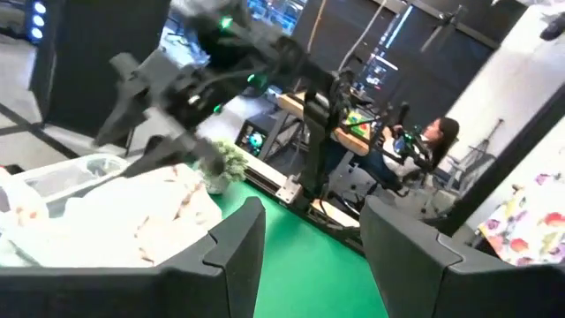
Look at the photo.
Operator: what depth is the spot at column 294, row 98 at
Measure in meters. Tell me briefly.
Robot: About 2.25 m.
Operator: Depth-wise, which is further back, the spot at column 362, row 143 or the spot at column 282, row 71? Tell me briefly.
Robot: The spot at column 362, row 143 is more distant.
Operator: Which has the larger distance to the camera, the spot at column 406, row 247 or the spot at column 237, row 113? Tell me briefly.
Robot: The spot at column 237, row 113 is further.
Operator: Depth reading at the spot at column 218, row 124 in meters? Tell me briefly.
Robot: Estimated at 3.22 m.
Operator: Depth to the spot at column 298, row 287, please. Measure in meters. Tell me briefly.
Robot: The spot at column 298, row 287 sits about 0.63 m away.
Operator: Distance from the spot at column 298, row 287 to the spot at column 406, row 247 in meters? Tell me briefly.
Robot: approx 0.61 m
